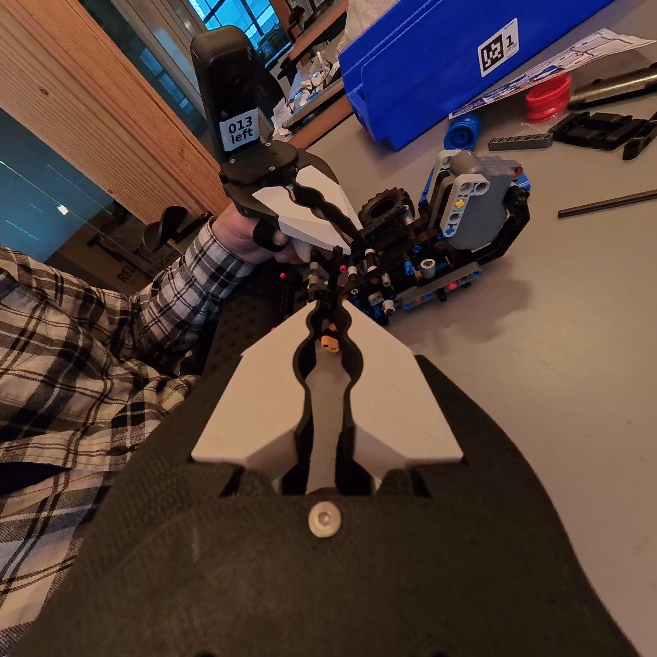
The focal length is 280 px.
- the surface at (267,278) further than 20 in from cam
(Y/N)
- N
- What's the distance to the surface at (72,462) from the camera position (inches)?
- approximately 7.7 in
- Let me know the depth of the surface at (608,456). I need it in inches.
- approximately 4.6 in
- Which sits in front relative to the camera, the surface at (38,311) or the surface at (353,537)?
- the surface at (353,537)
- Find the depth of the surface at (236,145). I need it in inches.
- approximately 10.2 in
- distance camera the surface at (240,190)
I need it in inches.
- approximately 9.6 in
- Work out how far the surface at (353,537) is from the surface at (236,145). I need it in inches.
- approximately 12.2 in
